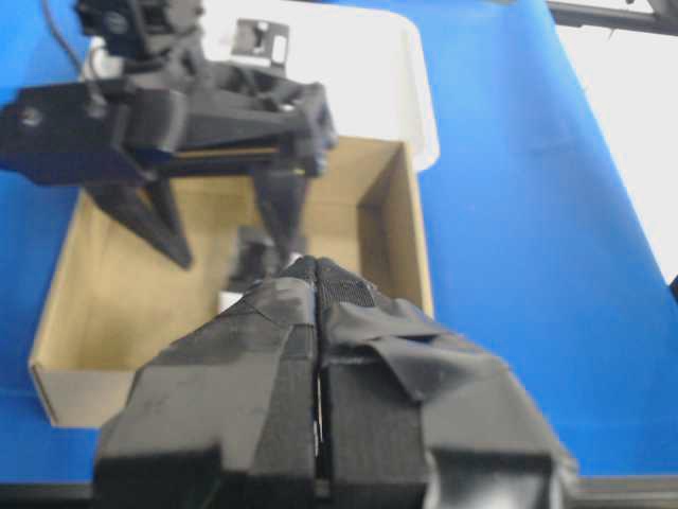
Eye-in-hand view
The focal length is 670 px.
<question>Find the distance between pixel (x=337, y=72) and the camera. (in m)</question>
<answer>0.670 meters</answer>
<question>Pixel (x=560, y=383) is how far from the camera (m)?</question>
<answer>0.469 meters</answer>
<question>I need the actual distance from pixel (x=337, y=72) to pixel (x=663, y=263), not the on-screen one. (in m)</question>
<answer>0.347 meters</answer>
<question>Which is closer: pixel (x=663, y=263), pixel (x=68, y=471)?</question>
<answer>Pixel (x=68, y=471)</answer>
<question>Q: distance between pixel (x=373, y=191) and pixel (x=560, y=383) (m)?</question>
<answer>0.203 meters</answer>
